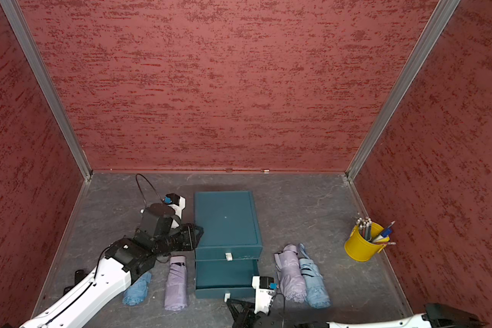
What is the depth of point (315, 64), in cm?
89.4
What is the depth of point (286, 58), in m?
0.88
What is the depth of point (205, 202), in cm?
84.2
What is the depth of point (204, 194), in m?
0.86
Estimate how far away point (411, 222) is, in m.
0.91
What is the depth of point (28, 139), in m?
0.86
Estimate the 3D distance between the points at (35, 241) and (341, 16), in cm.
115.8
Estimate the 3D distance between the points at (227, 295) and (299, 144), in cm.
70.9
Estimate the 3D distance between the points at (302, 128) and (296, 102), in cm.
13.1
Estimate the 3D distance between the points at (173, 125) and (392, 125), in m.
0.81
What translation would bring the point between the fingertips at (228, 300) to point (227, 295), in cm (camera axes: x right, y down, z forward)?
-0.1, -0.9, 1.3
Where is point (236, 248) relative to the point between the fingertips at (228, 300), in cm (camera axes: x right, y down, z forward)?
2.3, -14.1, 0.9
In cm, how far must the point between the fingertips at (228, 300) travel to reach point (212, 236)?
18.1
